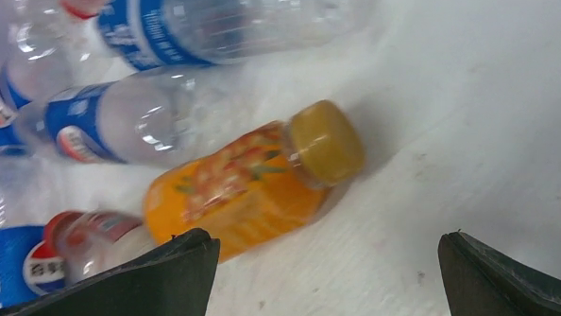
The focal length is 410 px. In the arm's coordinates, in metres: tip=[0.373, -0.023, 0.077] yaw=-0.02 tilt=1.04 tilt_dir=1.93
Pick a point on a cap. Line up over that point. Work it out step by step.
Cap: at (325, 138)
Where the gripper would land: (402, 231)
Offset right in the picture ≈ -0.020 m
Offset up in the picture ≈ 0.043 m
Picture right, in the arm's axes = (cos(yaw), sin(yaw)) = (cos(-0.02), sin(-0.02)) = (1.000, -0.020)
Picture up, in the arm's axes = (-sin(yaw), cos(yaw)) = (0.020, 1.000)
Move = offset right × picture right + offset up × picture up = -0.020 × (1.000, -0.020) + 0.043 × (0.020, 1.000) = (-0.019, 0.043) m
New position = tip + move = (0.373, -0.023) + (-0.019, 0.043) = (0.354, 0.020) m
Length of the move = √((-0.019)² + 0.043²) = 0.047 m
Lined up to begin with (within 0.02 m)? 0.047 ≥ 0.02, so no
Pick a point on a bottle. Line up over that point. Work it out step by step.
Bottle: at (247, 193)
Where the gripper would land: (402, 231)
Offset right in the picture ≈ -0.054 m
Offset up in the picture ≈ 0.018 m
Picture right, in the arm's axes = (cos(yaw), sin(yaw)) = (cos(-0.02), sin(-0.02)) = (1.000, -0.020)
Picture up, in the arm's axes = (-sin(yaw), cos(yaw)) = (0.020, 1.000)
Move = offset right × picture right + offset up × picture up = -0.054 × (1.000, -0.020) + 0.018 × (0.020, 1.000) = (-0.054, 0.019) m
New position = tip + move = (0.373, -0.023) + (-0.054, 0.019) = (0.319, -0.004) m
Length of the move = √((-0.054)² + 0.019²) = 0.057 m
Lined up to begin with (within 0.02 m)? 0.057 ≥ 0.02, so no
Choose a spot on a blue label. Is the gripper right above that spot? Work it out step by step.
Blue label: at (22, 268)
Where the gripper would land: (402, 231)
Offset right in the picture ≈ -0.311 m
Offset up in the picture ≈ -0.037 m
Picture right, in the arm's axes = (cos(yaw), sin(yaw)) = (cos(-0.02), sin(-0.02)) = (1.000, -0.020)
Picture up, in the arm's axes = (-sin(yaw), cos(yaw)) = (0.020, 1.000)
Move = offset right × picture right + offset up × picture up = -0.311 × (1.000, -0.020) + (-0.037) × (0.020, 1.000) = (-0.312, -0.031) m
New position = tip + move = (0.373, -0.023) + (-0.312, -0.031) = (0.061, -0.054) m
Length of the move = √((-0.312)² + (-0.031)²) = 0.314 m
Lined up (within 0.02 m)? 0.314 ≥ 0.02, so no
